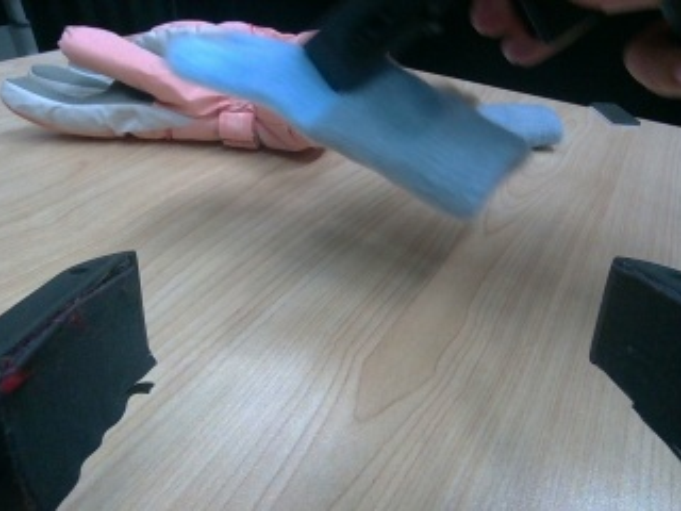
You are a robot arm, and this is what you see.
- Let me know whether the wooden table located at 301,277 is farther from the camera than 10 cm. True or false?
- true
